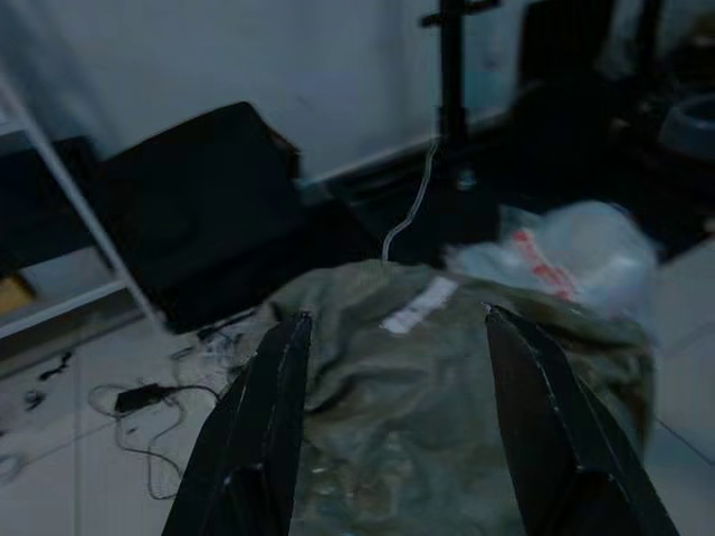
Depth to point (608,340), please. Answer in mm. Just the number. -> 641
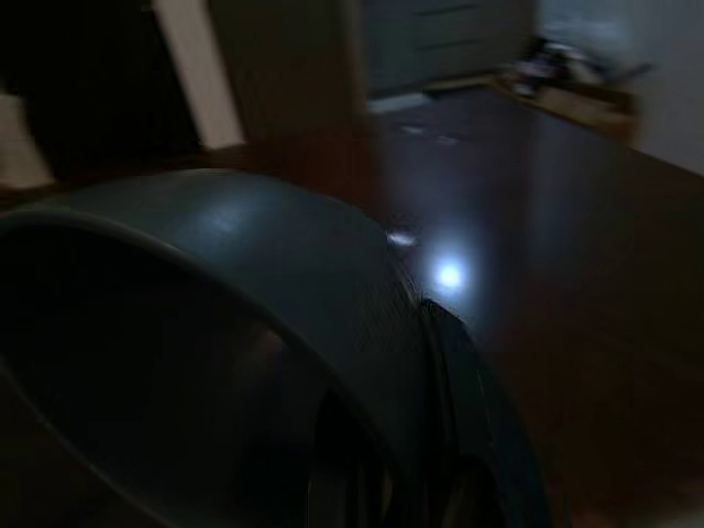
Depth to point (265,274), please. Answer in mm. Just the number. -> 64
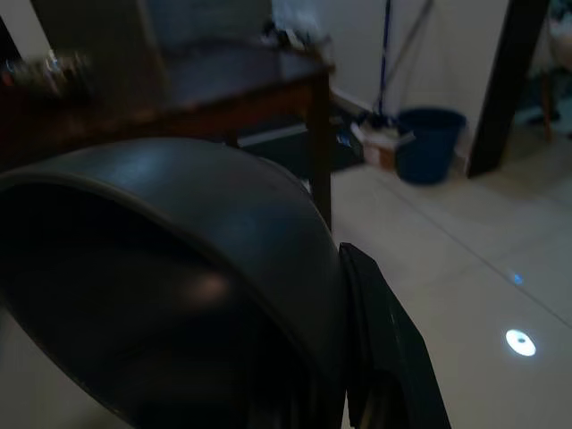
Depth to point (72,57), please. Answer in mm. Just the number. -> 733
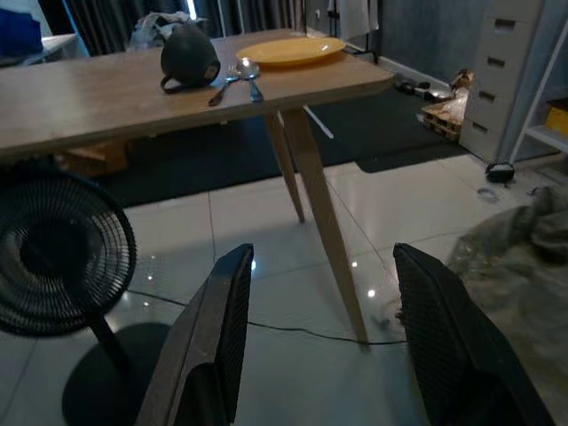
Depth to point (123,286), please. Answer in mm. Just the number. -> 726
